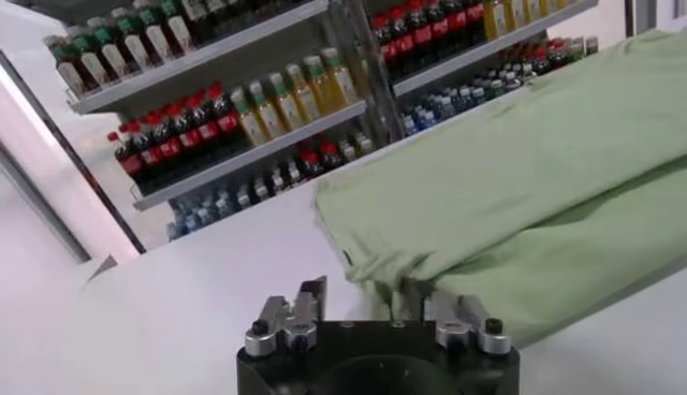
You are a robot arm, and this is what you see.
Let me check the distance from point (x=481, y=93) to the shirt at (x=515, y=203).
A) 1.21 m
B) 5.18 m
C) 1.96 m
D) 3.19 m
A
Let me check the distance from point (x=40, y=122) to point (x=222, y=104).
A) 1.22 m
B) 2.00 m
A
Let me check the distance from point (x=277, y=75) to point (x=213, y=99).
A) 0.24 m
B) 0.43 m
C) 0.13 m
D) 0.80 m
A
